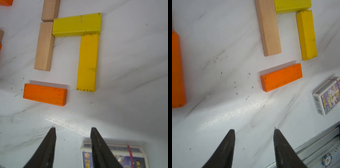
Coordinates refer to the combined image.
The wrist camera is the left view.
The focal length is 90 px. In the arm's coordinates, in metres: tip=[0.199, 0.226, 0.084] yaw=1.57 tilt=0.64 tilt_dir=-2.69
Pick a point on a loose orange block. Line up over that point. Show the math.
Loose orange block: pixel (45, 94)
Going straight down, the gripper lands at: (85, 116)
Offset right in the picture ~ -0.074 m
Offset up in the picture ~ 0.034 m
Picture right, in the arm's axes = (cos(yaw), sin(yaw)) = (cos(1.57), sin(1.57)) = (0.001, 1.000)
Picture up, in the arm's axes = (-sin(yaw), cos(yaw)) = (-1.000, 0.001)
Move = offset right * picture right + offset up * picture up = -0.074 * (0.001, 1.000) + 0.034 * (-1.000, 0.001) = (-0.034, -0.074) m
New position = tip + move = (0.199, 0.226) + (-0.034, -0.074) = (0.165, 0.152) m
Distance to move = sqrt((-0.034)**2 + (-0.074)**2) = 0.081 m
Lined up before the move (within 0.02 m)? 0.081 >= 0.02, so no
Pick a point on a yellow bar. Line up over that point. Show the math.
Yellow bar: pixel (77, 24)
Going straight down, the gripper lands at: (85, 116)
Offset right in the picture ~ -0.011 m
Offset up in the picture ~ 0.150 m
Picture right, in the arm's axes = (cos(yaw), sin(yaw)) = (cos(1.57), sin(1.57)) = (0.001, 1.000)
Picture up, in the arm's axes = (-sin(yaw), cos(yaw)) = (-1.000, 0.001)
Move = offset right * picture right + offset up * picture up = -0.011 * (0.001, 1.000) + 0.150 * (-1.000, 0.001) = (-0.150, -0.011) m
New position = tip + move = (0.199, 0.226) + (-0.150, -0.011) = (0.049, 0.215) m
Distance to move = sqrt((-0.150)**2 + (-0.011)**2) = 0.150 m
Lined up before the move (within 0.02 m)? 0.150 >= 0.02, so no
